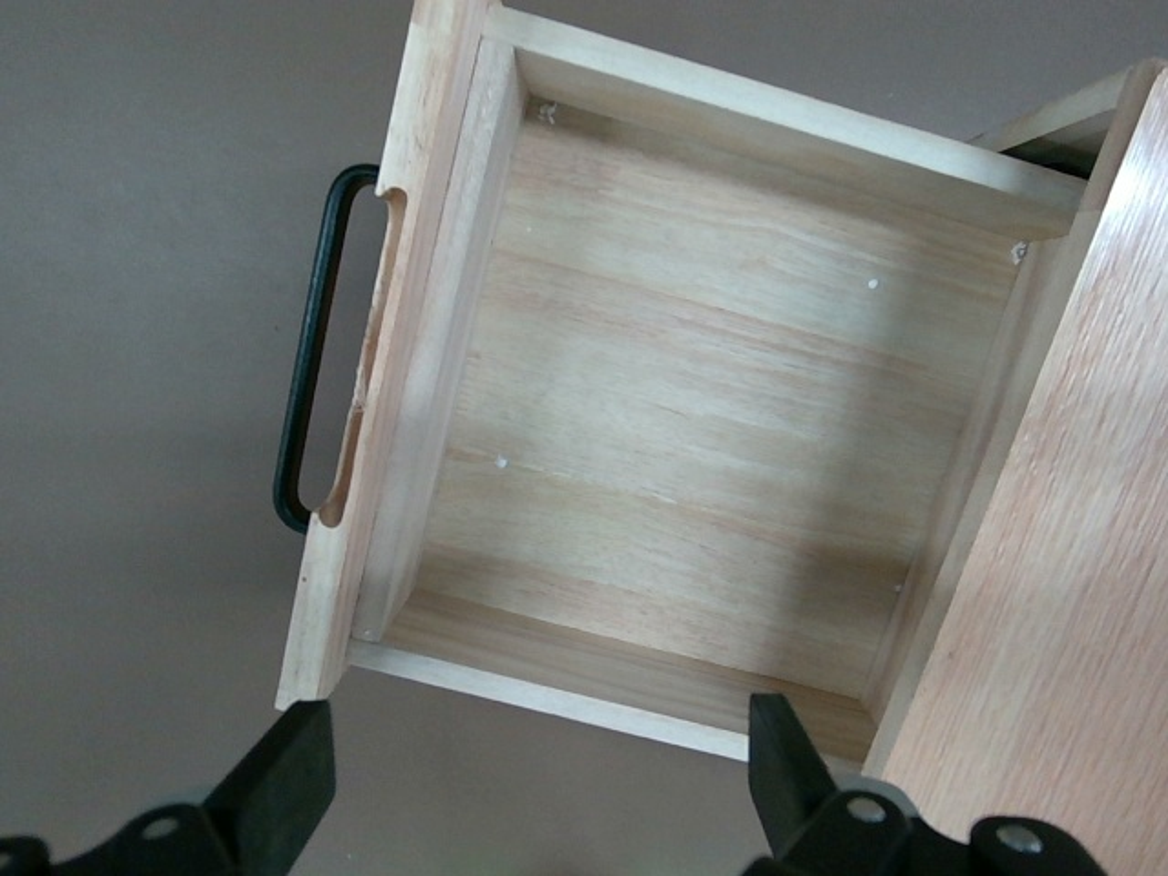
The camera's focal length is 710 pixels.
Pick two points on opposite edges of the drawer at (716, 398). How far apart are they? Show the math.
True span ≈ 29.2 cm
Endpoints: (676, 744), (754, 83)
Span in pixels = √((754 − 676)² + (744 − 83)²) = 666 px
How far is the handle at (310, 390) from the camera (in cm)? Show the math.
True span ≈ 16.2 cm
Endpoints: (285, 522), (355, 165)
Span in pixels = √((355 − 285)² + (522 − 165)²) = 364 px
Depth = focal length × true span ÷ span in pixels = 710 × 16.2 ÷ 364 = 31.6 cm
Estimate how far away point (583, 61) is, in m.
0.276
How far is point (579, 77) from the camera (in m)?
0.290
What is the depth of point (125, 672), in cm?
62.8
